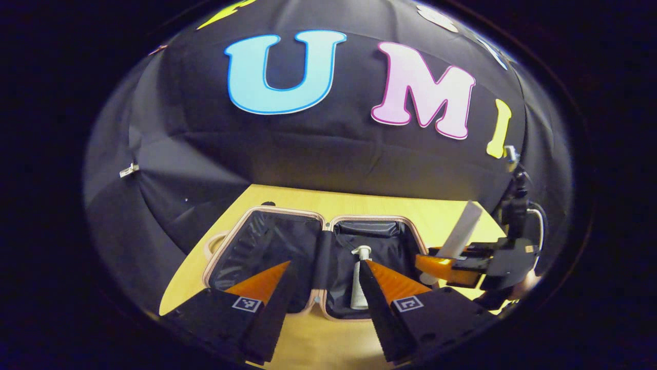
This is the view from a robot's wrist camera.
Question: what depth is the surface at (314, 184) at
(in centimeters)
Answer: around 55.7 cm

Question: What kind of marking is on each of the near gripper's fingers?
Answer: A square black-and-white marker

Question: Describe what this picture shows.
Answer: A fisheye view from a gripper shows an open suitcase with a white bottle in it on a light wooden table, with a second gripper at the right and colorful letters on a black cloth behind.

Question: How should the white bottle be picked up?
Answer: Grip its body gently, avoiding the top

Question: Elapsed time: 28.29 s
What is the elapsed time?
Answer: 28.29 s

